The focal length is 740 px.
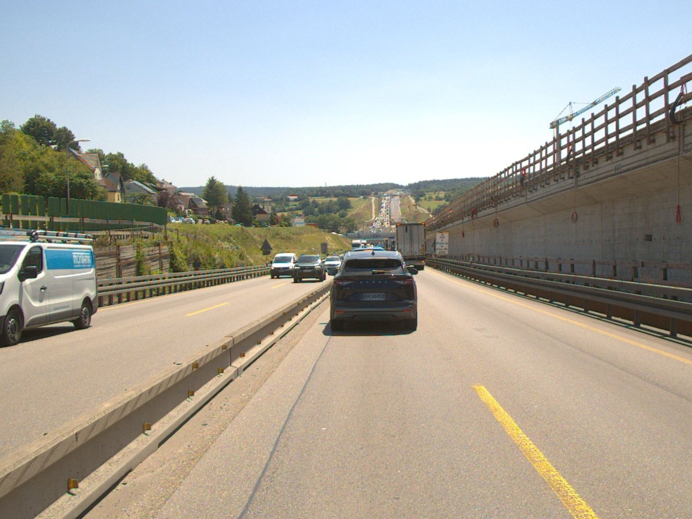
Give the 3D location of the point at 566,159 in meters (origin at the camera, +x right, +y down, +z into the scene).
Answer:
(8.84, -3.83, 29.37)

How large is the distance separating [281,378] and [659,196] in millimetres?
17879

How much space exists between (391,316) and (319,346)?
2146 millimetres

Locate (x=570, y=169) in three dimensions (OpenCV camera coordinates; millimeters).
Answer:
(9109, -3475, 29671)

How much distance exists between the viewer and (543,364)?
10416 millimetres

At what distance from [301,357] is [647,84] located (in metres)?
14.6

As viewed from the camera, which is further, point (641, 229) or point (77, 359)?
point (641, 229)

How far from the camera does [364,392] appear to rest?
850 centimetres

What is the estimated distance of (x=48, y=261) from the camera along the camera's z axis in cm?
1663

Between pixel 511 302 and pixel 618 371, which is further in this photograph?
pixel 511 302

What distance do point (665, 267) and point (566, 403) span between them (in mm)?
13422

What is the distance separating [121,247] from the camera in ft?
107

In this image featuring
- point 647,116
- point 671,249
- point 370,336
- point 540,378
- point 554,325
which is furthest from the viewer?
point 671,249

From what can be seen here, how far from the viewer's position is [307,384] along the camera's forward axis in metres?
9.10

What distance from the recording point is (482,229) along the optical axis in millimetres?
63225

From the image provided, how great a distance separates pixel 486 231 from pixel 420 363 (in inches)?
2010

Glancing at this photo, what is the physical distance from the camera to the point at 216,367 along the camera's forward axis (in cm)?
868

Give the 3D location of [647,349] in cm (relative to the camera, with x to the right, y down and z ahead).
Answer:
(493, 141, 1192)

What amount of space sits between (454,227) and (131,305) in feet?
179

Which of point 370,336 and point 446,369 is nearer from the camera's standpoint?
point 446,369

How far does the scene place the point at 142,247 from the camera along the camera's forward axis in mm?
35308

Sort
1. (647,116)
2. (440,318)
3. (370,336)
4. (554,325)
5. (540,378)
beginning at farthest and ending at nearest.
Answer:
1. (647,116)
2. (440,318)
3. (554,325)
4. (370,336)
5. (540,378)

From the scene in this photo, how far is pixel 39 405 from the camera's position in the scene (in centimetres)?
819
